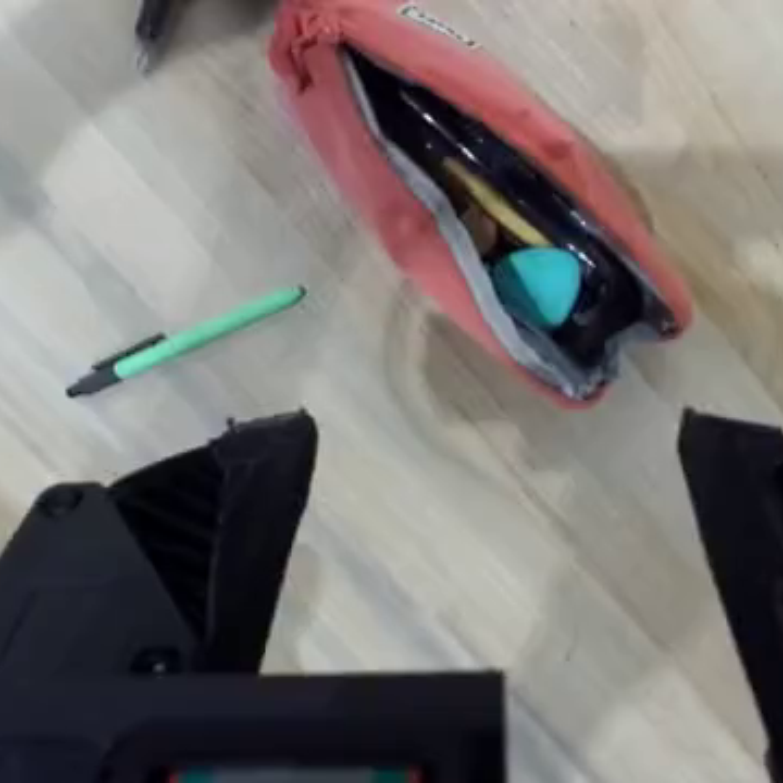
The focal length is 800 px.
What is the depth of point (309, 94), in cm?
32.7
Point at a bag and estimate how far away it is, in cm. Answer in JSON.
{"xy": [479, 185], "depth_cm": 37.2}
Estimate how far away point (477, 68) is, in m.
0.310
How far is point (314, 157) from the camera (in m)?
0.405
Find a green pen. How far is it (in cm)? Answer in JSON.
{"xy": [162, 349], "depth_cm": 42.8}
